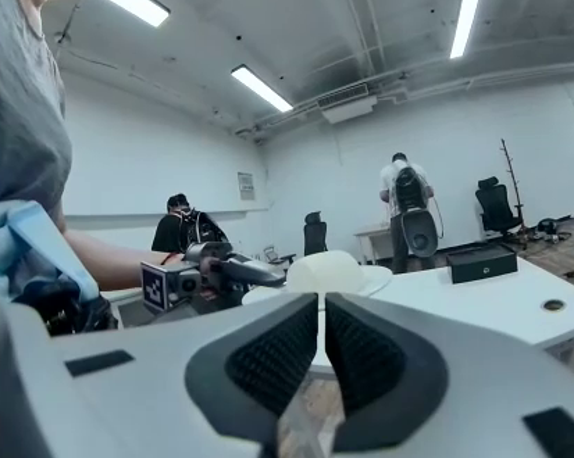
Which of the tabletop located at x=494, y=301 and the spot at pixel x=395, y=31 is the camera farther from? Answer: That would be the spot at pixel x=395, y=31.
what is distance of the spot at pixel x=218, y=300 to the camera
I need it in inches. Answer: 10.6 inches, roughly.
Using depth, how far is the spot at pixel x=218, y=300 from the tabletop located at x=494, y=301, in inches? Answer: It's about 25.8 inches.
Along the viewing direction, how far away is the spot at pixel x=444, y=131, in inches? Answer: About 102.8 inches.
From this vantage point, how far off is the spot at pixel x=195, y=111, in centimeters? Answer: Estimated at 284.7 centimeters.
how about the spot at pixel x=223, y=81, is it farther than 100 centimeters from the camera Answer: yes
